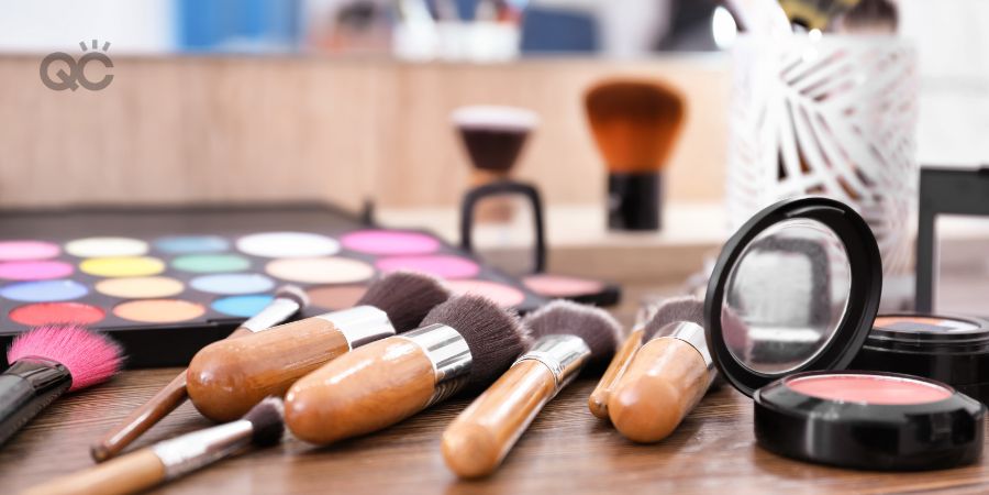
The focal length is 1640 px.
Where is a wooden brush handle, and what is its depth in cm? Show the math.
Location: (146, 415)
Endpoints: (93, 460), (247, 329)
Size in pixels = √((247 − 93)² + (460 − 329)²) = 202 px
Real size ≈ 6.8 cm
Distance = focal length × real size ÷ size in pixels = 1640 × 6.8 ÷ 202 = 55.2 cm
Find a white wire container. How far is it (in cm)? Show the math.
Location: (830, 136)
Endpoints: (766, 40), (911, 306)
Size in pixels = √((911 − 766)² + (306 − 40)²) = 303 px
Real size ≈ 14.1 cm
Distance = focal length × real size ÷ size in pixels = 1640 × 14.1 ÷ 303 = 76.3 cm
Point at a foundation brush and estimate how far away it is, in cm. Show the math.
Location: (306, 344)
Endpoints: (189, 395), (444, 285)
Size in pixels = √((444 − 189)² + (395 − 285)²) = 278 px
Real size ≈ 9.8 cm
Distance = focal length × real size ÷ size in pixels = 1640 × 9.8 ÷ 278 = 57.8 cm
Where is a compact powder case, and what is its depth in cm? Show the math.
Location: (817, 338)
Endpoints: (740, 230), (915, 468)
Size in pixels = √((915 − 740)² + (468 − 230)²) = 295 px
Real size ≈ 10.7 cm
Distance = focal length × real size ÷ size in pixels = 1640 × 10.7 ÷ 295 = 59.5 cm
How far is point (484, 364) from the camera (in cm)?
60.4
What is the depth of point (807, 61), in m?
0.762
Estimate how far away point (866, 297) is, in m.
0.624
